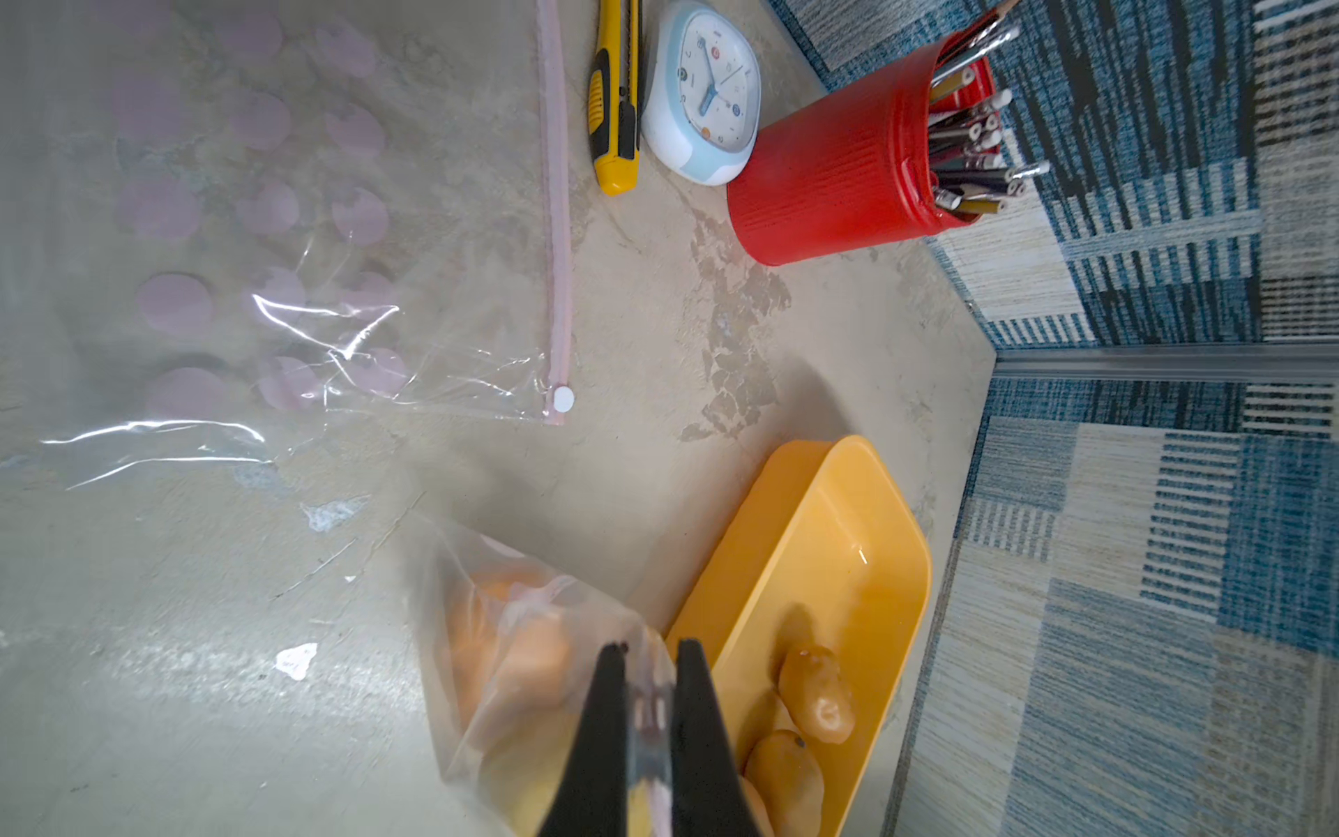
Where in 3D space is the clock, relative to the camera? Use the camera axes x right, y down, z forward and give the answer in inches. (1.5, -7.5, 13.0)
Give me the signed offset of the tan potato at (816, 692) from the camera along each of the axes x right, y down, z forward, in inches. (5.8, 9.1, 15.9)
